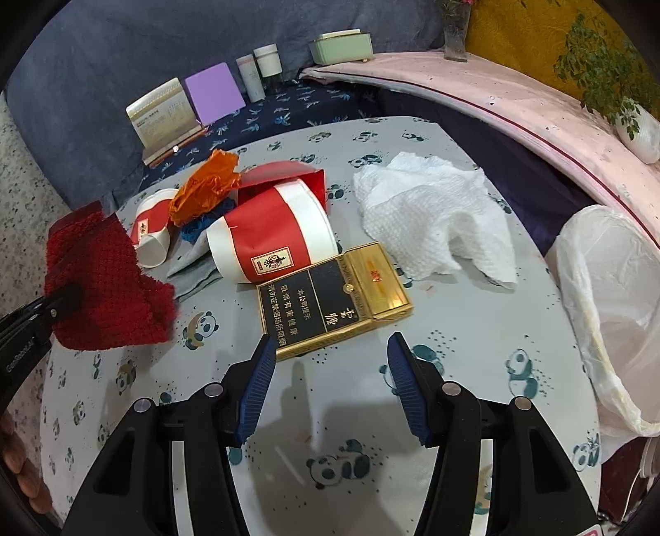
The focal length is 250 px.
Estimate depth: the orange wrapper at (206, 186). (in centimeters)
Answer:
Somewhere near 19.6 cm.
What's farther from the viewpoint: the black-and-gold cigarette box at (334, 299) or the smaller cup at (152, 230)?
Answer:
The smaller cup lies farther out.
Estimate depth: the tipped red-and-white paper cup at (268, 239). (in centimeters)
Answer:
Somewhere near 17.2 cm.
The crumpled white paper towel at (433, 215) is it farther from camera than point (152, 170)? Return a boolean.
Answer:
false
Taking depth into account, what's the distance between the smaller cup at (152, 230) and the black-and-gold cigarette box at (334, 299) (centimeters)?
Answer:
About 22.2 cm, straight-line.
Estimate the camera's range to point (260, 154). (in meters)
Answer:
Roughly 0.337 m from the viewpoint.
